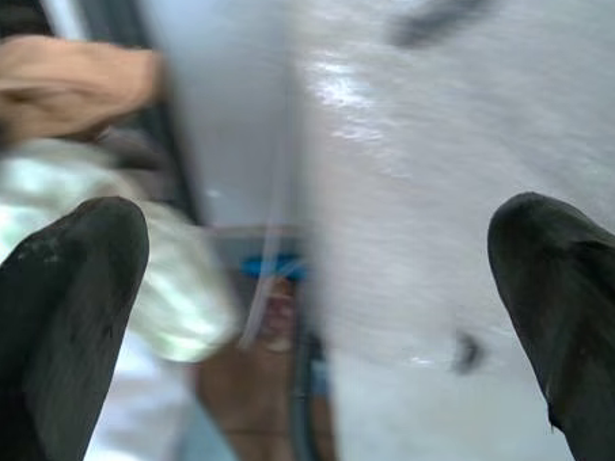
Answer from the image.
Tell me if the point at [6, 316] is nearer to the camera than 0.03 m. Yes or no? No
Tell me if the point at [186, 259] is nearer to the camera than 0.68 m. Yes or no? Yes
Tell me if the point at [531, 99] is nearer to the camera than 0.5 m. Yes or no? Yes
Tell me if the point at [550, 347] is nearer to the camera than 0.061 m. Yes or no? No
Tell me if the point at [429, 31] is nearer to the camera than 0.1 m. Yes or no? No
Tell me if the point at [374, 117] is nearer to the camera than 0.13 m. Yes or no? No
